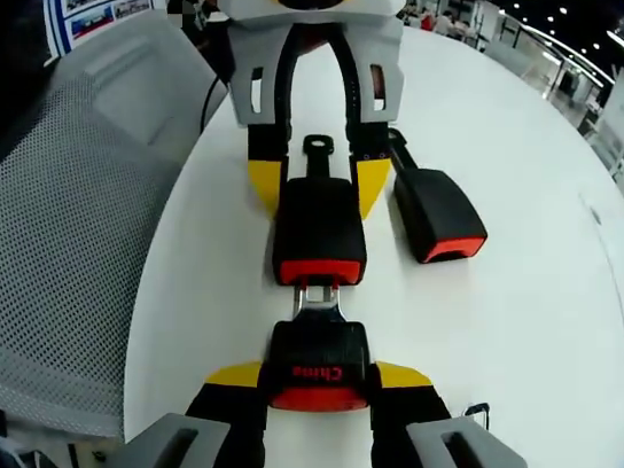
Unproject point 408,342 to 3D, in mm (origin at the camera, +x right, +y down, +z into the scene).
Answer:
(60, 66, 130)

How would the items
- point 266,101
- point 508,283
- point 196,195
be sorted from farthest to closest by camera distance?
point 196,195, point 508,283, point 266,101

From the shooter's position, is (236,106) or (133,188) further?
(133,188)

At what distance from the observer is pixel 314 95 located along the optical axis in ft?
0.974

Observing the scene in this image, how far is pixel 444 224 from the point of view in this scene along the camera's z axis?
0.141 m

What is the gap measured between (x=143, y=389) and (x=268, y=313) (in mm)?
107

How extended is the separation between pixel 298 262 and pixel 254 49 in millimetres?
122

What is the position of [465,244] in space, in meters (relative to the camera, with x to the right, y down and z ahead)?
(0.102, 0.006, 0.139)

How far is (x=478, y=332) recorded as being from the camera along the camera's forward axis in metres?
0.130

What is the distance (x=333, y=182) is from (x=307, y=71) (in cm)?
31.8

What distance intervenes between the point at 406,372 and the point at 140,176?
11.47 inches

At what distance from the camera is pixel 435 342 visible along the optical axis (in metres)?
0.129

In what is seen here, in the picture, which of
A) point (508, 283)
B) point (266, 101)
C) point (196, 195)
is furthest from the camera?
point (196, 195)

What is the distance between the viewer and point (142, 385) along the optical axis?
4.31 inches

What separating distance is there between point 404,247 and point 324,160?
10.1 centimetres

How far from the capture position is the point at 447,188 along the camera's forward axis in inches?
6.31

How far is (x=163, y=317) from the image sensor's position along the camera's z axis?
13.8 centimetres

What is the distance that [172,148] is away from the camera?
0.873 feet

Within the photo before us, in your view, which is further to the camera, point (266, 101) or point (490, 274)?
point (490, 274)

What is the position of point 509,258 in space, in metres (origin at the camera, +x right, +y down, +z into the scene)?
(0.173, 0.019, 0.160)

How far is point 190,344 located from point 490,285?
0.218 m

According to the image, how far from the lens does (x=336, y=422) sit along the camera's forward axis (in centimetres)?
10.5

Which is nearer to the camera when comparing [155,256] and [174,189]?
[155,256]
